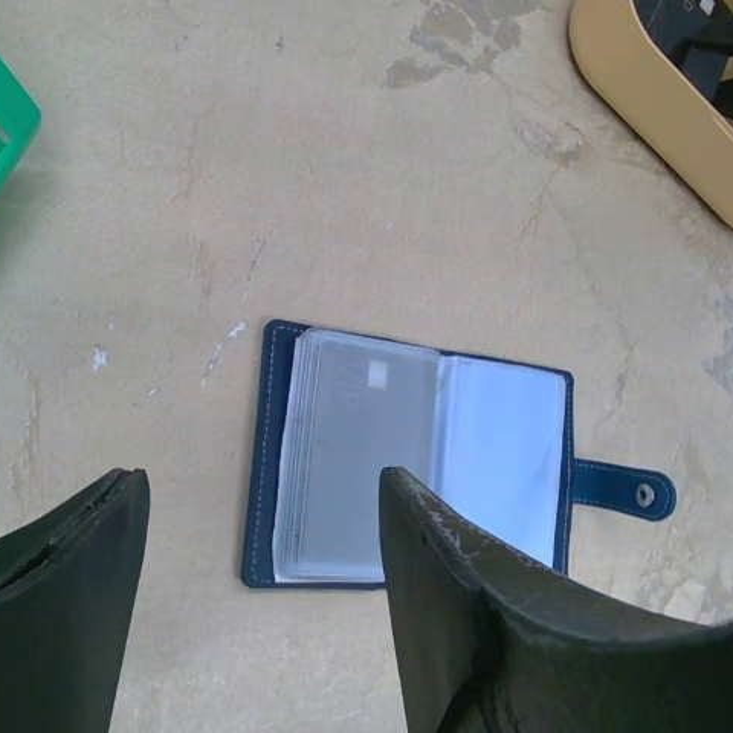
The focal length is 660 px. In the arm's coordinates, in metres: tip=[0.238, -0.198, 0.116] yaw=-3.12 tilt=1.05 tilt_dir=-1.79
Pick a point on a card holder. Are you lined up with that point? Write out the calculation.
Card holder: at (625, 489)
Going straight down, the gripper lands at: (163, 482)
Offset right in the picture ~ 0.201 m
Offset up in the picture ~ -0.001 m
Picture right, in the arm's axes = (cos(yaw), sin(yaw)) = (cos(-3.12), sin(-3.12)) = (-1.000, -0.022)
Picture up, in the arm's axes = (-sin(yaw), cos(yaw)) = (0.022, -1.000)
Move = offset right * picture right + offset up * picture up = 0.201 * (-1.000, -0.022) + (-0.001) * (0.022, -1.000) = (-0.201, -0.003) m
Target = tip + move = (0.238, -0.198) + (-0.201, -0.003) = (0.037, -0.201) m
Length of the move = sqrt((-0.201)**2 + (-0.003)**2) = 0.201 m
Lined up (within 0.02 m)? 0.201 >= 0.02, so no
